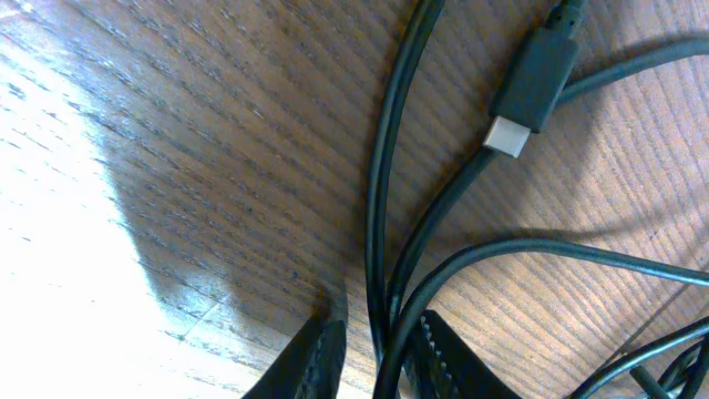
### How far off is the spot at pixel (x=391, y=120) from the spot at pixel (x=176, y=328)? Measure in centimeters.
Roughly 6.6 centimeters.

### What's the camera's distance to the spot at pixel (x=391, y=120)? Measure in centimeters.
Roughly 7.3 centimeters.

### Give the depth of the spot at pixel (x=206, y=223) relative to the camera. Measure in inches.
Roughly 2.9 inches.

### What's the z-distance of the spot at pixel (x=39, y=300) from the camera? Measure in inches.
Roughly 2.7 inches.

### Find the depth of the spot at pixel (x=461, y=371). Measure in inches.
Roughly 2.4 inches.

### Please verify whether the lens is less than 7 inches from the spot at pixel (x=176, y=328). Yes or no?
Yes.

